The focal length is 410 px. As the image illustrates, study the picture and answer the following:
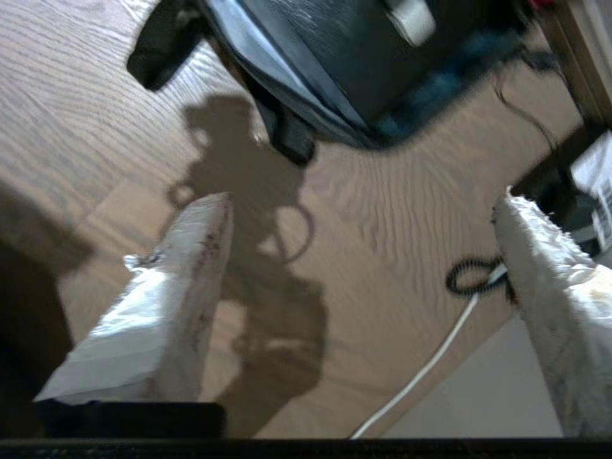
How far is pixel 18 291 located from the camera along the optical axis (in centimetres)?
49.9

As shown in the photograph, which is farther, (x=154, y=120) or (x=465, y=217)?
(x=465, y=217)

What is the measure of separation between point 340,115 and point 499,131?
0.348m

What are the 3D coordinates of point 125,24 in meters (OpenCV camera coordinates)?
(-0.183, -0.208, 0.425)

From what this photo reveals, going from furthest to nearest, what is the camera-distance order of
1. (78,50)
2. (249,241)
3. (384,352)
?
(384,352) → (249,241) → (78,50)

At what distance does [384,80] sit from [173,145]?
256mm

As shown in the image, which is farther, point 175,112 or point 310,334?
point 310,334

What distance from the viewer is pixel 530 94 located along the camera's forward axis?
572 mm

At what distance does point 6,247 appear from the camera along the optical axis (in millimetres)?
477

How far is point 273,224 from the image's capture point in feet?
1.799

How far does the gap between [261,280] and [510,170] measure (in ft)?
1.366

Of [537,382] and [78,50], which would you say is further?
[537,382]

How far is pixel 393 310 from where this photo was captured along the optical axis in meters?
0.663

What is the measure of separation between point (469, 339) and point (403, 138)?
1.672 ft

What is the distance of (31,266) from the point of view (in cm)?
49.2

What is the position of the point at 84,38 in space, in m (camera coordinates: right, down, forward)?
(-0.221, -0.191, 0.420)

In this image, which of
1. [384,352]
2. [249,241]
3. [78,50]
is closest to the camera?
[78,50]

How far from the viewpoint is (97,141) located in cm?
45.8

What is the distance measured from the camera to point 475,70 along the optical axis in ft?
1.187

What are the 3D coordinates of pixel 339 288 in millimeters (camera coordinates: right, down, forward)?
(50, 89, 618)

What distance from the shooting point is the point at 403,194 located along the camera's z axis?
0.583 metres

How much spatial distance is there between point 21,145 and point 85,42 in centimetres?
12.6

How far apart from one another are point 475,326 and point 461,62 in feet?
1.710
